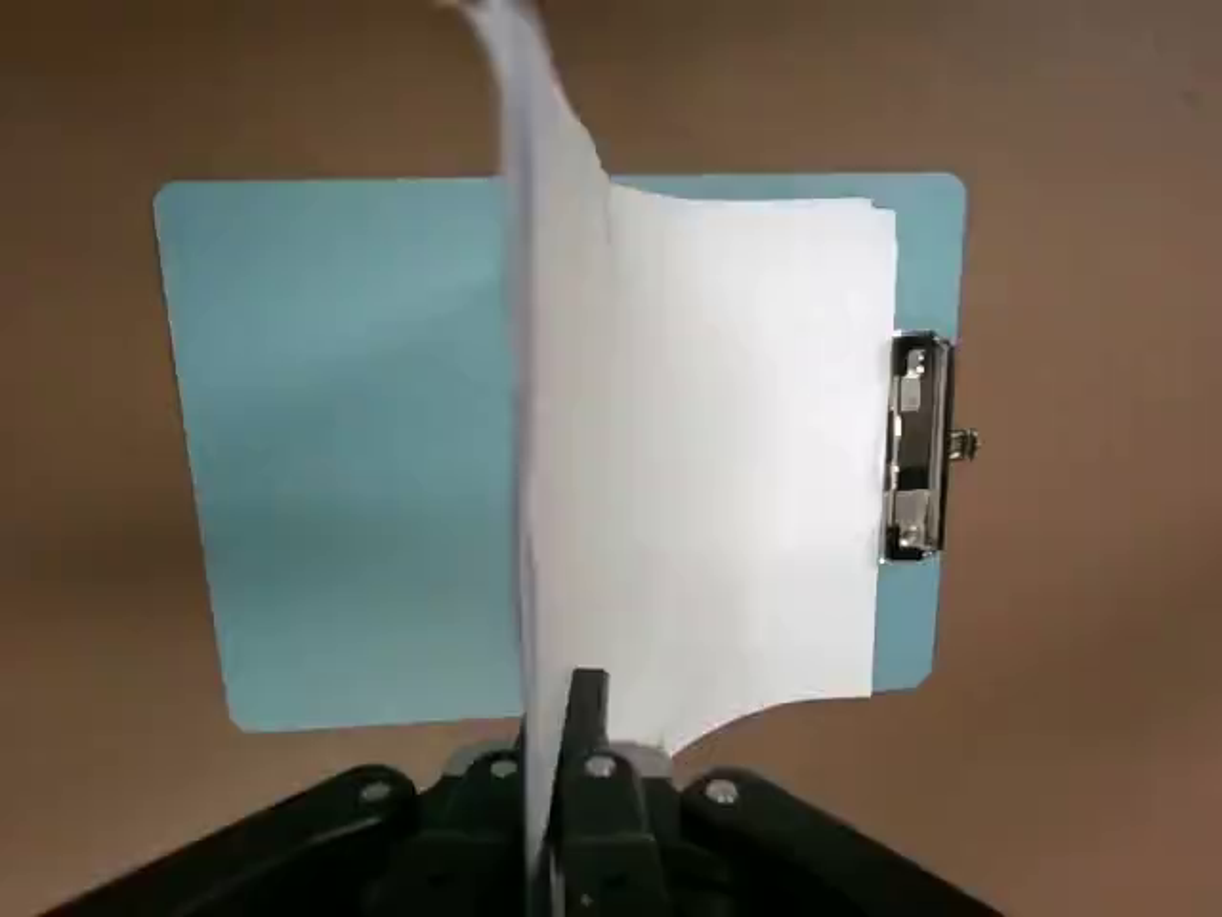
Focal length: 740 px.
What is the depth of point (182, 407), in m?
0.280
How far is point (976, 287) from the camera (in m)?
0.299
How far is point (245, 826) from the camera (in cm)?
9.5
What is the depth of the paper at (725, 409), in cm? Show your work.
True span ≈ 14.8 cm
Edge pixels: (520, 424), (885, 399)
Apparent span = sqrt((885 - 520)^2 + (424 - 399)^2) = 366 px
Depth = focal length * true span / apparent span = 740 * 14.8 / 366 = 29.9 cm
